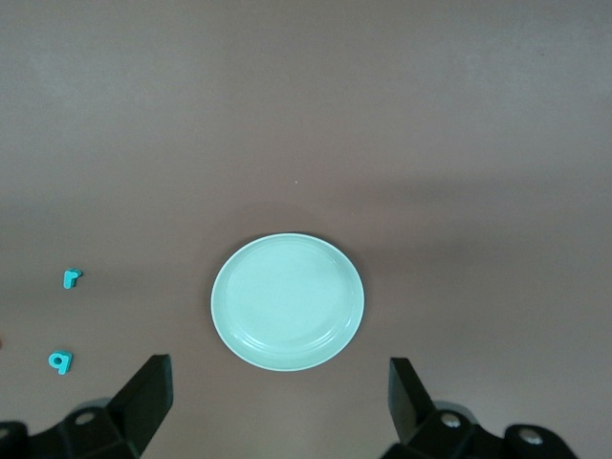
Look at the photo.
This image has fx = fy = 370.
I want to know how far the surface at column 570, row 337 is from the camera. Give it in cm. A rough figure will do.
56 centimeters from the camera.
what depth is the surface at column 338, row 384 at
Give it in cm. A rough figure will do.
55 centimeters from the camera.
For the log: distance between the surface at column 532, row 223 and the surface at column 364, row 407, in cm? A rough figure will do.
They're about 36 centimeters apart.
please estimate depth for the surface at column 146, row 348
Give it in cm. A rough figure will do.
Estimated at 51 centimeters.
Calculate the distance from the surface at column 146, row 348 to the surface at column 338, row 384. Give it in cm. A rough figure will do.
Roughly 28 centimeters in a straight line.
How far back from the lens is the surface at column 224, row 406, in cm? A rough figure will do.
Approximately 55 centimeters.
